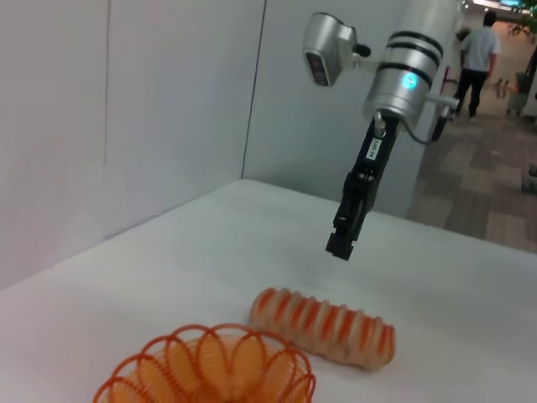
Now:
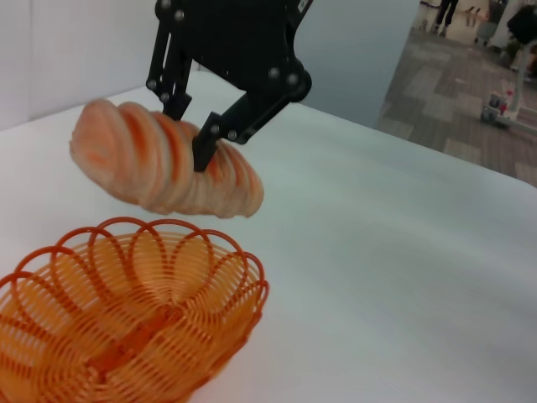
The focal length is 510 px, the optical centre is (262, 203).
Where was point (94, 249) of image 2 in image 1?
[169, 354]
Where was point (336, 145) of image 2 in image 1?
[370, 238]
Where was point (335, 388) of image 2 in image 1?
out of view
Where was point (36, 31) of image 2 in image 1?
[110, 168]
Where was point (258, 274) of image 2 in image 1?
[305, 368]
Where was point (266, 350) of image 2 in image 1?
out of view
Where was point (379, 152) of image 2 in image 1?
[411, 242]
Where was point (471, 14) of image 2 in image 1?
[500, 87]
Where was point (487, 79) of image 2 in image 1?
[523, 148]
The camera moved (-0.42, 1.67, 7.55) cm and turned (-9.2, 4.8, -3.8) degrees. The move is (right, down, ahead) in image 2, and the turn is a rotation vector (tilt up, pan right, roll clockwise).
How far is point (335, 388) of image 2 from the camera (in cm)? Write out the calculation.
Match in image 1: out of view, so can't triangulate
Depth by eye ≈ 32.1 cm
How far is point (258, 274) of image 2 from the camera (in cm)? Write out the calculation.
Match in image 1: (305, 368)
Lens distortion: small
Without the rotation = (305, 368) rotated by (9.2, -4.8, 3.8) degrees = (253, 282)
Disparity in y = 282 − 274 = 8 px, too small to triangulate
Depth by eye ≈ 36.0 cm
